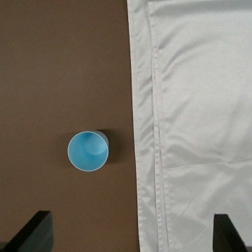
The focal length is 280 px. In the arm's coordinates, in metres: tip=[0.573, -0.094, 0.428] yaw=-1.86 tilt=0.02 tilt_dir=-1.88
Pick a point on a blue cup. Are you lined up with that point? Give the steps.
Blue cup: pixel (88, 151)
Going straight down, the gripper lands at: (141, 134)
Gap right in the picture ≈ -0.114 m
Gap up in the picture ≈ -0.035 m
Picture right, in the arm's axes = (cos(yaw), sin(yaw)) = (cos(-1.86), sin(-1.86)) = (-0.285, -0.958)
Picture up, in the arm's axes = (-sin(yaw), cos(yaw)) = (0.958, -0.285)
Move = gap right × picture right + gap up × picture up = -0.114 × (-0.285, -0.958) + (-0.035) × (0.958, -0.285) = (-0.001, 0.119) m
Goal = tip + move = (0.573, -0.094) + (-0.001, 0.119) = (0.572, 0.025) m
Distance to move = √((-0.001)² + 0.119²) = 0.119 m
Lined up (within 0.02 m)? 0.119 ≥ 0.02, so no
